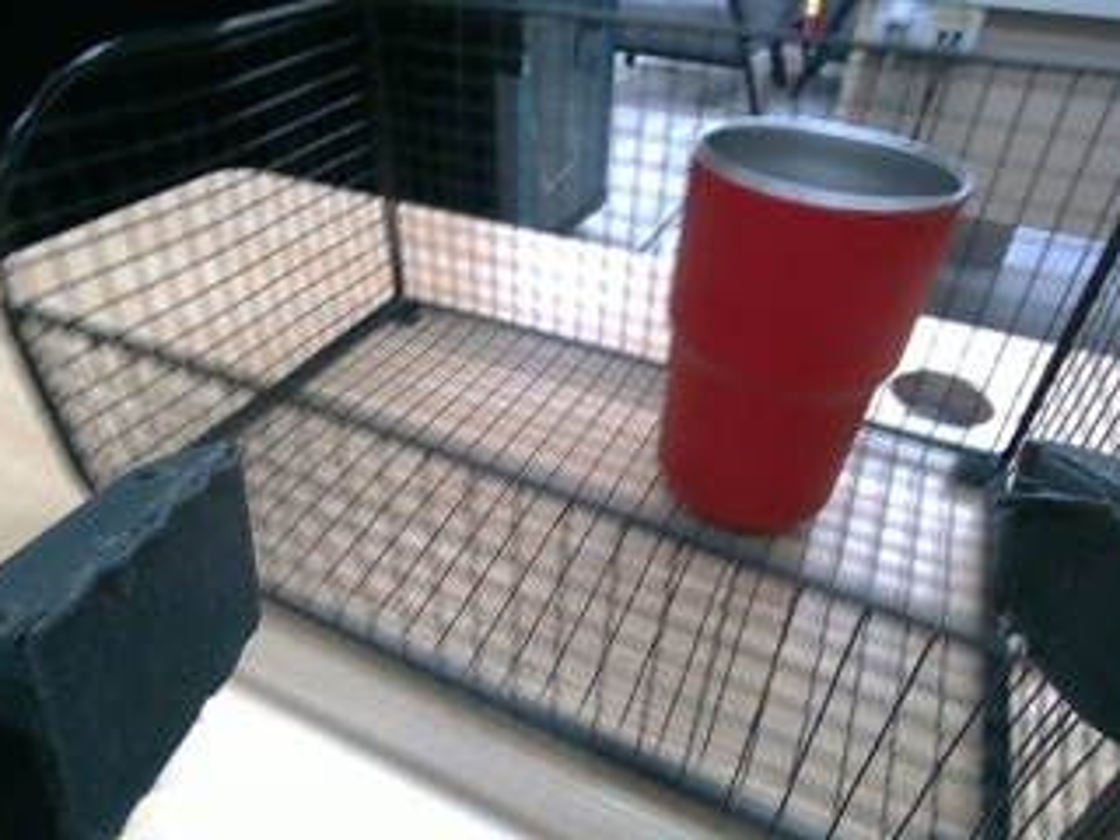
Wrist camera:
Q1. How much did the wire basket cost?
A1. The photo can't tell us that.

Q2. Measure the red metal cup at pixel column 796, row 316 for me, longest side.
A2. 0.149 m

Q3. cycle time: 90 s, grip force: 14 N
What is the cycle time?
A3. The cycle time is 90 seconds.

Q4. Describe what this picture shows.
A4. A tumbler is in a black wire basket on a wooden surface, with dark gripper fingers at both sides and a room in the background.

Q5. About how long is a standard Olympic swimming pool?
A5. 50 metres

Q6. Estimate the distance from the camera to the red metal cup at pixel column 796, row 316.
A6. 0.226 m

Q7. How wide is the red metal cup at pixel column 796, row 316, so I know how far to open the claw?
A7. 0.076 m

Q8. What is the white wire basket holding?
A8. The basket is black, and it holds a cup.

